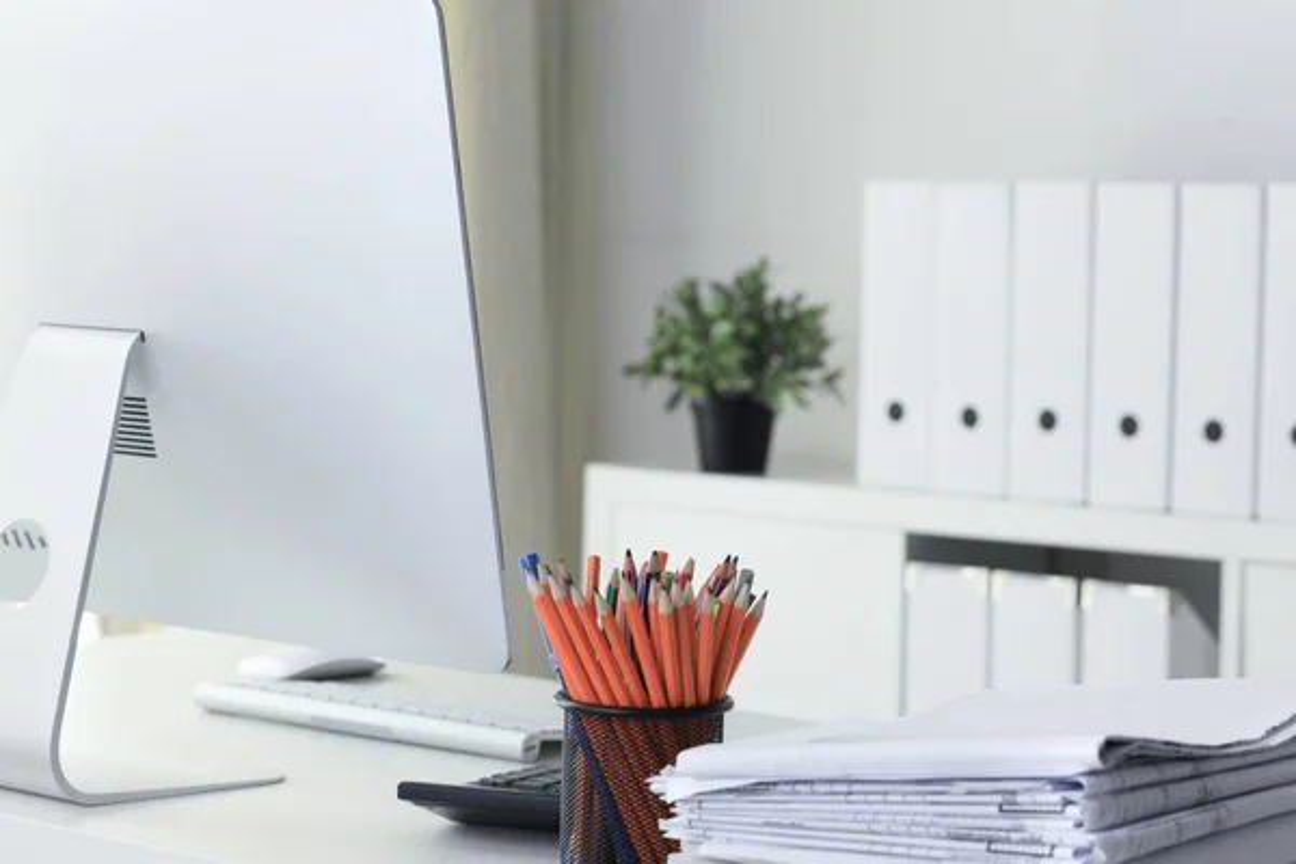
camera depth of the white binder @ column 1215, row 348 - 2.9 meters
the black plant pot or the computer keyboard in front - the computer keyboard
the computer mouse maximum length - 0.1 meters
the black plant pot real width - 0.1 meters
length estimate for the white binder @ column 1215, row 348 - 0.3 meters
